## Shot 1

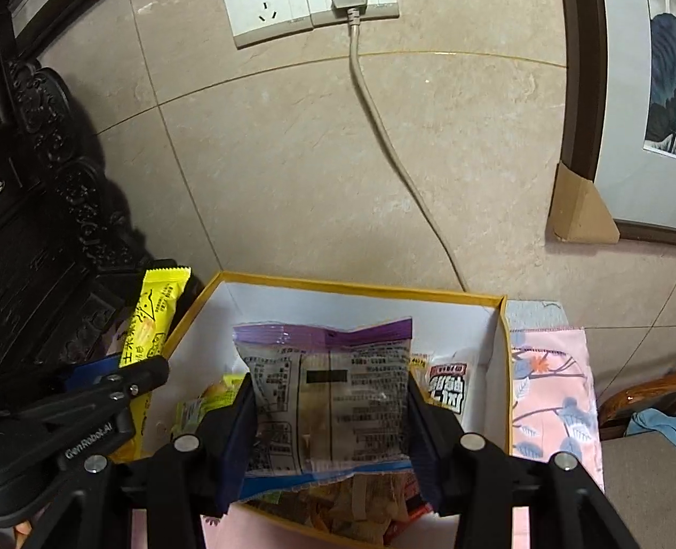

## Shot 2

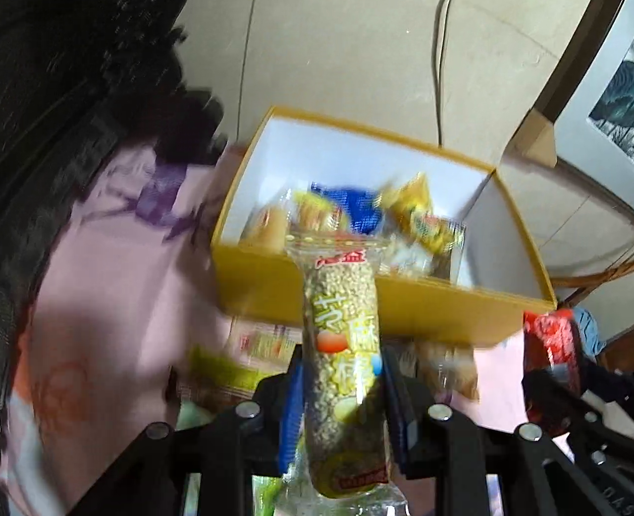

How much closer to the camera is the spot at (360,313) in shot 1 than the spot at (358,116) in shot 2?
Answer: 4.1 in
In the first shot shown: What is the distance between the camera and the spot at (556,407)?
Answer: Approximately 11.5 in
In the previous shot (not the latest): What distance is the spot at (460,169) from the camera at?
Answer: Approximately 13.1 in
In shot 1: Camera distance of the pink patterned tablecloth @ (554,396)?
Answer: Approximately 11.9 in
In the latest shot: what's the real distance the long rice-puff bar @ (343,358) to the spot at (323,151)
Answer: Approximately 13.2 in
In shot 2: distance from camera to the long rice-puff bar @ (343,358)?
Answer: Approximately 4.0 in
